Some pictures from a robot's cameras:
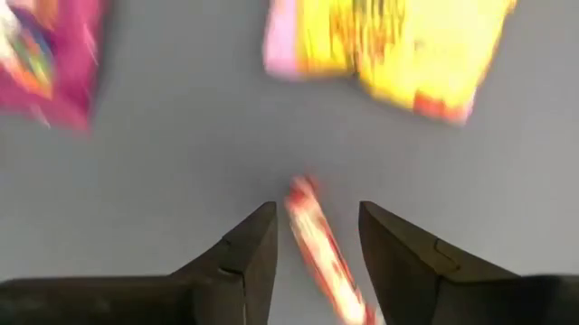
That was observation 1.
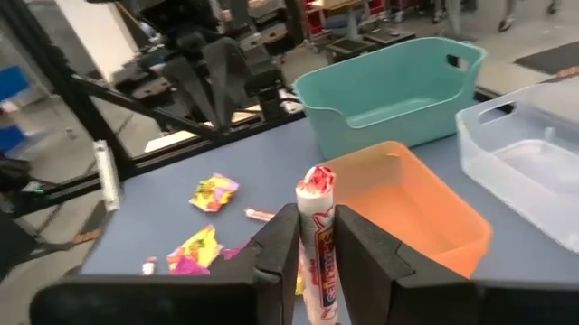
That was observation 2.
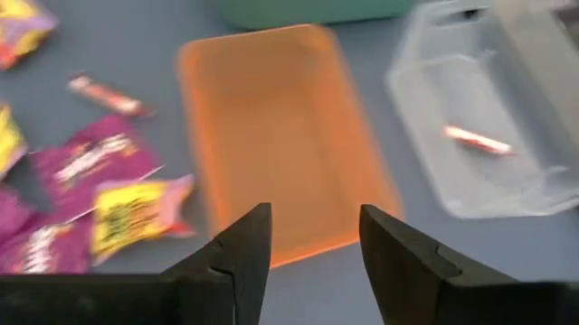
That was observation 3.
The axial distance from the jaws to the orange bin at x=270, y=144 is 17.5 cm.
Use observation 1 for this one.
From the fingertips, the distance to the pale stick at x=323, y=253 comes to 2.0 cm.
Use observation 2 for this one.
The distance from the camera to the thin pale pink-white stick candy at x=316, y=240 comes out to 9.9 cm.
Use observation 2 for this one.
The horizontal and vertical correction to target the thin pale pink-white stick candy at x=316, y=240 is 0.2 cm left and 0.3 cm down.
